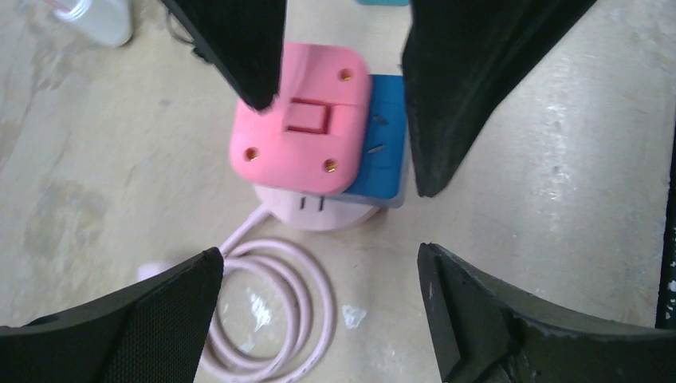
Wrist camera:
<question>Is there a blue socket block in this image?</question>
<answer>yes</answer>
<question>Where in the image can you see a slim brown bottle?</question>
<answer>I can't find the slim brown bottle in this picture.</answer>
